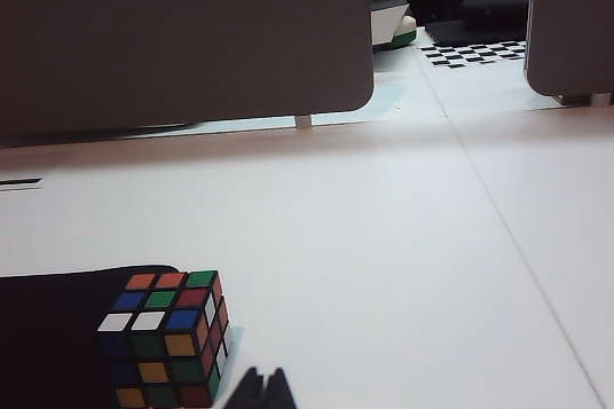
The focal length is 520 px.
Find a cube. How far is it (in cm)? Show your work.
Location: (164, 330)
Endpoints: (162, 274), (164, 406)
Span in pixels = √((164 - 162)² + (406 - 274)²) = 132 px
True span ≈ 7.8 cm
Depth = focal length × true span / span in pixels = 520 × 7.8 / 132 = 30.7 cm
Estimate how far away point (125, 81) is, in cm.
71.6
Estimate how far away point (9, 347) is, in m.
0.37
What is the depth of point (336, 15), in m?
0.66
